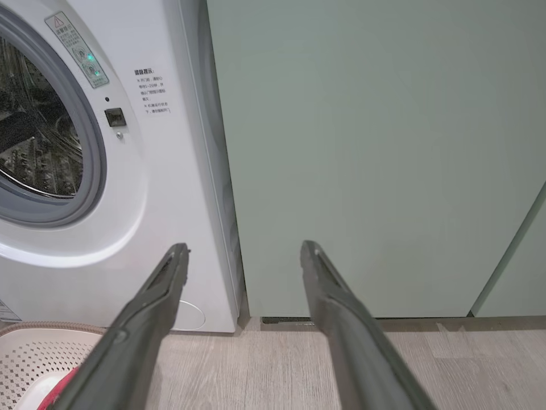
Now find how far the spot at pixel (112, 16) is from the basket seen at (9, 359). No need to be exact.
It's about 64 cm.
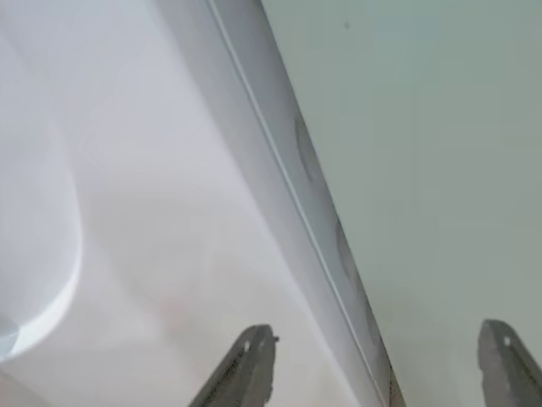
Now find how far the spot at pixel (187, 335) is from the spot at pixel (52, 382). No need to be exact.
It's about 15 cm.
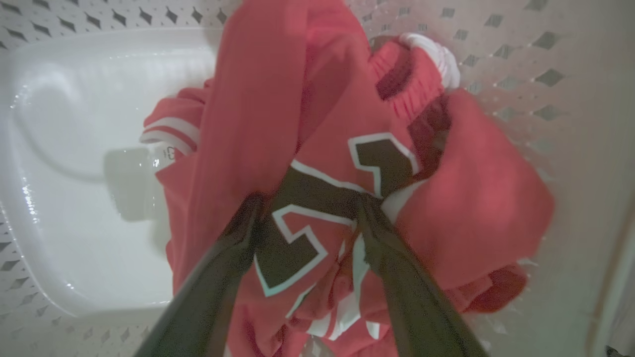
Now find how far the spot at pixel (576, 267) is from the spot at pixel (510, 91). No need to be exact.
It's about 7 cm.
